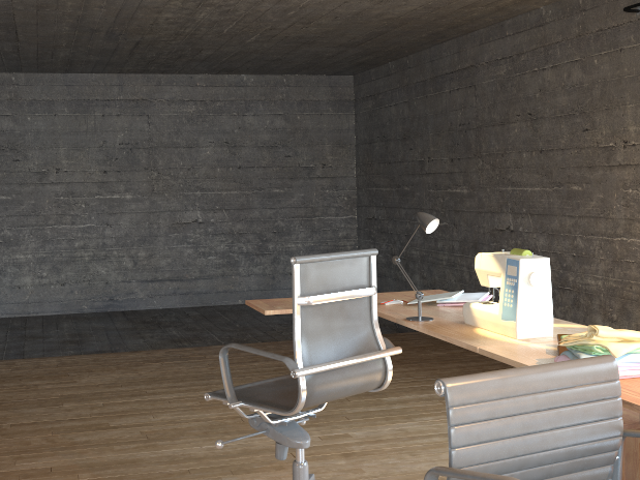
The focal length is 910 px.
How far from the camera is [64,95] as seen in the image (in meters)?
9.65

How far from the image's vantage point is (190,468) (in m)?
4.15

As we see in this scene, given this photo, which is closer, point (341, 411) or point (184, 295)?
point (341, 411)

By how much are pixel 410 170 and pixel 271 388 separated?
5801 mm

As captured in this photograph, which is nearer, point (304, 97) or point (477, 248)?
point (477, 248)

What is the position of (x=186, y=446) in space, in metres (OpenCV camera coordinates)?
(-0.65, 1.00, 4.49)

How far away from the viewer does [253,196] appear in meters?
10.3

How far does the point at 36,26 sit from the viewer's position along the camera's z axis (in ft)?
22.3

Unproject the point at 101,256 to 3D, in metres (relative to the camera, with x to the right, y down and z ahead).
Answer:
(-2.37, 0.17, 9.86)

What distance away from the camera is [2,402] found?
5.43m

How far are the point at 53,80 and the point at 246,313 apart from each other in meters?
3.25

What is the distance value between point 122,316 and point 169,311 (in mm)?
517

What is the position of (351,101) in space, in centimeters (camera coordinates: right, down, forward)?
(36, -162, 1062)

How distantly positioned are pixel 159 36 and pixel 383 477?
4664mm

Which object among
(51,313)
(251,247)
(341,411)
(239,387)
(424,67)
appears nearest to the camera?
(239,387)

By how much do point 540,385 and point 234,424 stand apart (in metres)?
3.10

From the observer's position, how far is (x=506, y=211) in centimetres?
734

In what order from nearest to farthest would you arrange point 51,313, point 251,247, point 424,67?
1. point 424,67
2. point 51,313
3. point 251,247

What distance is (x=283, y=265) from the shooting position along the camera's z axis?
10.5 m

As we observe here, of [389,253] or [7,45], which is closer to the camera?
[7,45]

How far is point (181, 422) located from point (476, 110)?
4.04 meters

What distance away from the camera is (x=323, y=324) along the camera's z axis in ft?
10.7

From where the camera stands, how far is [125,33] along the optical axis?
23.8 feet
